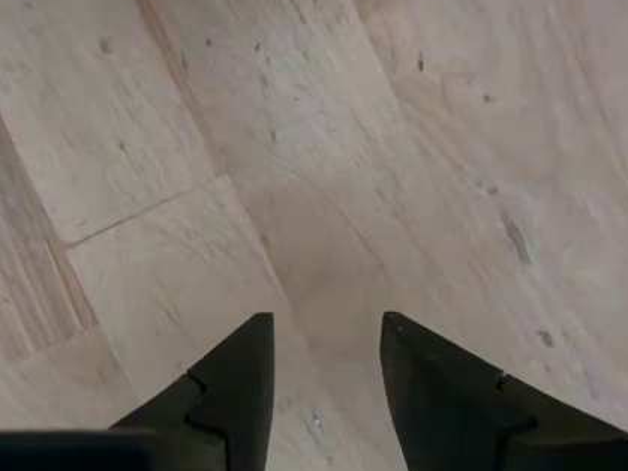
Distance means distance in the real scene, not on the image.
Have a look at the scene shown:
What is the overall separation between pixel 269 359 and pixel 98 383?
0.198 feet

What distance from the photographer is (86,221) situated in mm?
122

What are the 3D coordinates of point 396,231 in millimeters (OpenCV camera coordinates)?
(21, -1, 128)

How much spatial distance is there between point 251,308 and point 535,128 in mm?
87

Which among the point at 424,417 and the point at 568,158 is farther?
the point at 568,158

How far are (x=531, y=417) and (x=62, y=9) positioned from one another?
13.5cm

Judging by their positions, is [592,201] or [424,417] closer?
[424,417]

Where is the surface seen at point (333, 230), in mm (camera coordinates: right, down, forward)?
(5, -1, 127)

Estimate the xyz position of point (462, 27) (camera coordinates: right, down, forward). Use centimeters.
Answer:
(3.7, -5.3, 12.8)

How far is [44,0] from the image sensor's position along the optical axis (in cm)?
12.0

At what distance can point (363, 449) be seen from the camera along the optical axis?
0.423 ft

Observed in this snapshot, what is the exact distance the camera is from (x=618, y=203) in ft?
0.433

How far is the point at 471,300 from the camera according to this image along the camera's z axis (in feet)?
0.426

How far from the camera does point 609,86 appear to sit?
131 mm

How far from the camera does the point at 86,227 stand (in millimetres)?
122

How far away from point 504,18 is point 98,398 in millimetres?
144

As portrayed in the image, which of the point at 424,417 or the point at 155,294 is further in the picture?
the point at 155,294

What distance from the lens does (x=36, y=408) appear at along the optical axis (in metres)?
0.122

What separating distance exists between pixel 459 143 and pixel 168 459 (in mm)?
111

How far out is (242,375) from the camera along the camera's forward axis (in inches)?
2.88
